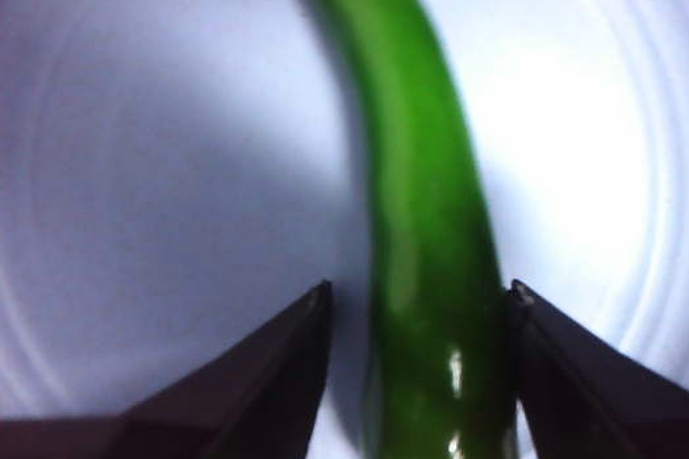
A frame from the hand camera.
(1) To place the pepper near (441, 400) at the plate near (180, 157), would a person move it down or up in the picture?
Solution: up
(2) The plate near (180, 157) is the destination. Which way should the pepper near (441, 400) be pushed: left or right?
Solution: left
